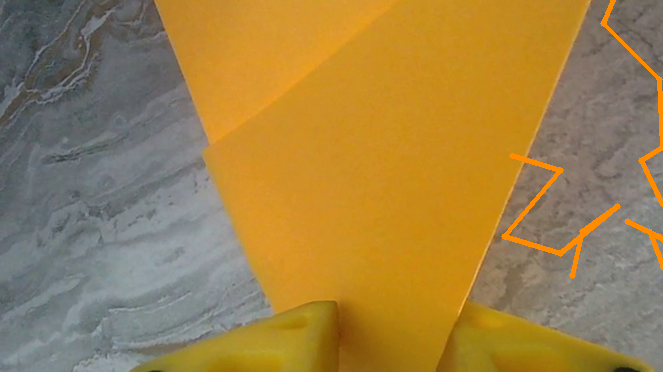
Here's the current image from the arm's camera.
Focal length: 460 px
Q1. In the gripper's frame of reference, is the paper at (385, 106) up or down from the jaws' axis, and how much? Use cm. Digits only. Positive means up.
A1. 3.8

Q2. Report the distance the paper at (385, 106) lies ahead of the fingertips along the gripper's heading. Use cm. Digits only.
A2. 2.4

